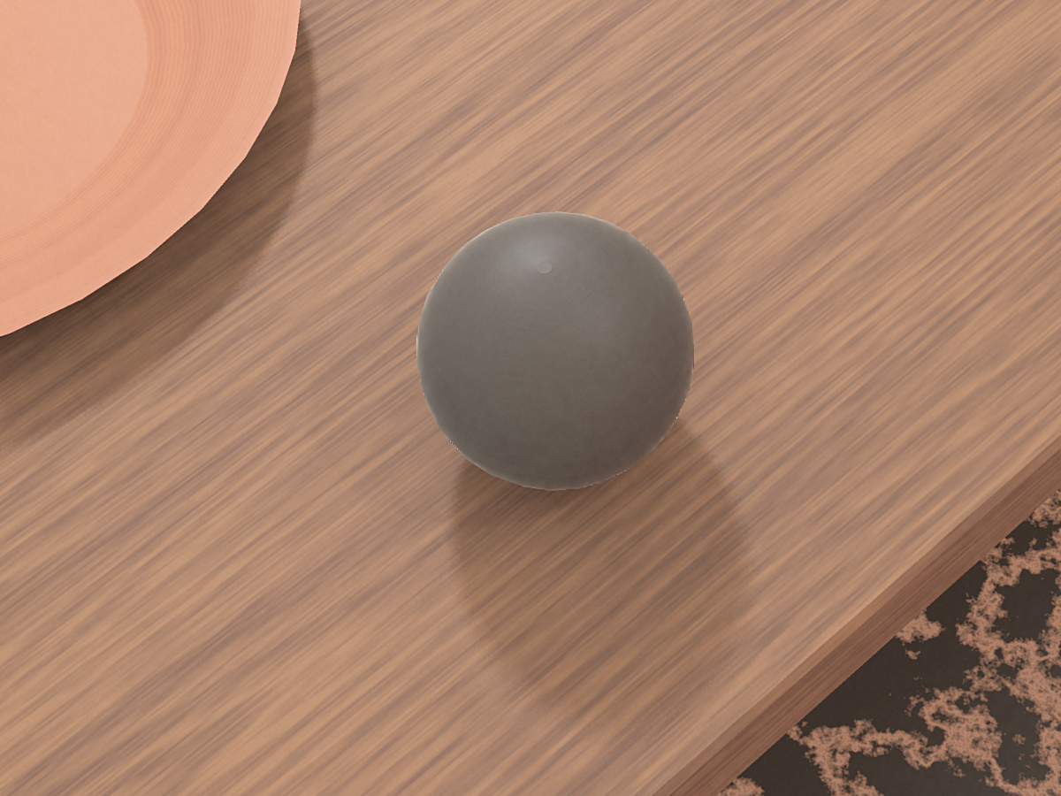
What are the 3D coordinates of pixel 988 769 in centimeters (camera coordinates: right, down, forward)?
(25.6, 20.7, 105.4)

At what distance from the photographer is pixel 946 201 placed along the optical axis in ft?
1.675

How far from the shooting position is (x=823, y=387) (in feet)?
1.579

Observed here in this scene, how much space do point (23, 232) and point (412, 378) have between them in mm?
121

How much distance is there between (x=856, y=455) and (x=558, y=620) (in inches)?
3.38

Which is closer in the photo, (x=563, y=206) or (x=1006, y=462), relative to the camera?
(x=1006, y=462)

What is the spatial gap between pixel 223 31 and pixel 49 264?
0.092 m

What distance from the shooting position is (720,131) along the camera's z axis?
0.531 metres

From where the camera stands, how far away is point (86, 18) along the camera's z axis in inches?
22.47

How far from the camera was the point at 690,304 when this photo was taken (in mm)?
499

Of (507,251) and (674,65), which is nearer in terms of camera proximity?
(507,251)

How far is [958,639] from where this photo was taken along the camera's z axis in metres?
1.098

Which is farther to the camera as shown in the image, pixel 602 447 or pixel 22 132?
pixel 22 132

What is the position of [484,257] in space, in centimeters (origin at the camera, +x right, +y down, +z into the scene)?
(-1.0, -3.2, 43.4)

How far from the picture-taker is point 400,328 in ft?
1.649

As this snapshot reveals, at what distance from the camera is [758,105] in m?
0.535

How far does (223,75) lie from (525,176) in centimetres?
9.2

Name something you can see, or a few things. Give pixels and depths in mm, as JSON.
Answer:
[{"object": "ball", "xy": [555, 350], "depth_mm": 420}]
